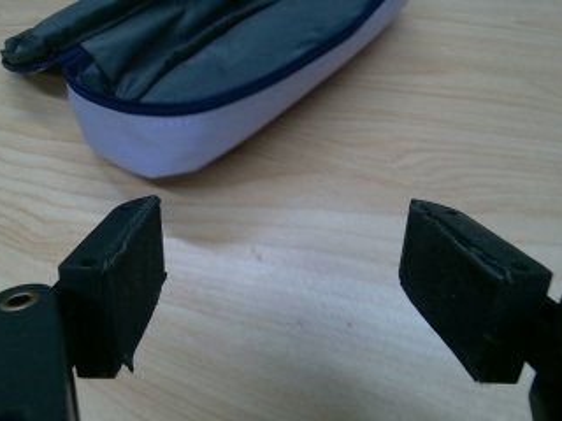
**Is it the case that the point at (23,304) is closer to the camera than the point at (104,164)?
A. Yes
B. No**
A

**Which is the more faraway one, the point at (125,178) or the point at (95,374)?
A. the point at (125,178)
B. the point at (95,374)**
A

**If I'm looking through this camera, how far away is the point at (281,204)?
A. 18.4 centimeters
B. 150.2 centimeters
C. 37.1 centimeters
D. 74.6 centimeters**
A

